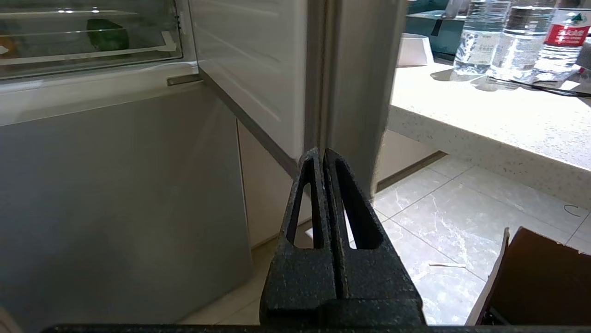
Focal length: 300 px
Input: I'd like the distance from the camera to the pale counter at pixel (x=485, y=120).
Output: 41.1 cm
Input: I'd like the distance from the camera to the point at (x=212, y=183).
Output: 87.1 cm
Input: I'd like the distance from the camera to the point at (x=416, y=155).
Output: 175.9 cm
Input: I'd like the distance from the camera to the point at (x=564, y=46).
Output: 56.2 cm
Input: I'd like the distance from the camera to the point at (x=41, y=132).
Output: 57.7 cm
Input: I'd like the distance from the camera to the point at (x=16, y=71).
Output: 60.7 cm
